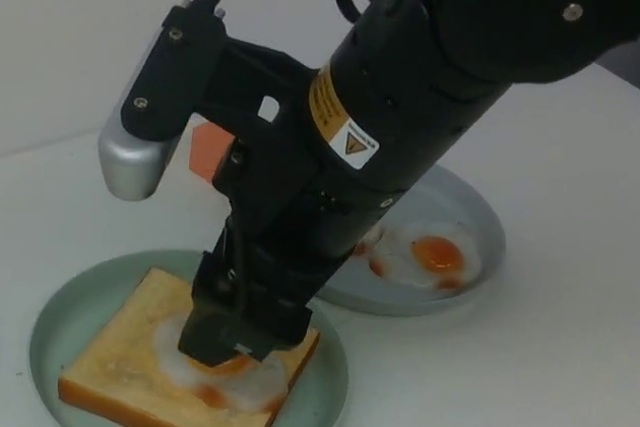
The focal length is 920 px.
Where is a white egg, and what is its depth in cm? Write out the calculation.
Location: (417, 260)
Opposite edges: (372, 252), (479, 256)
Span in pixels = √((479 − 372)² + (256 − 252)²) = 107 px
Real span ≈ 7.9 cm
Depth = focal length × real span / span in pixels = 920 × 7.9 / 107 = 67.9 cm
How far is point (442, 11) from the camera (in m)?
0.321
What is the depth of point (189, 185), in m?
0.703
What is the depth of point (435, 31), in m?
0.333
